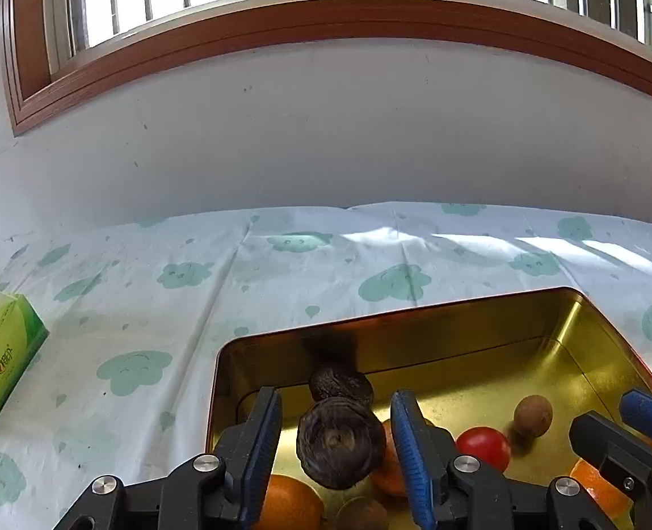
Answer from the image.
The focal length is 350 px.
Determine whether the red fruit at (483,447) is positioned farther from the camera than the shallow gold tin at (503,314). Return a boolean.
False
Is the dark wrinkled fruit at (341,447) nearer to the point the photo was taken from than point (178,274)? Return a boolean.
True
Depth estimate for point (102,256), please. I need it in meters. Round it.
0.39
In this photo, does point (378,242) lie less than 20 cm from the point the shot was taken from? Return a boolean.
False
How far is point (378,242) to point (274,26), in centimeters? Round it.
36
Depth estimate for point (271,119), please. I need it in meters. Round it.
0.50
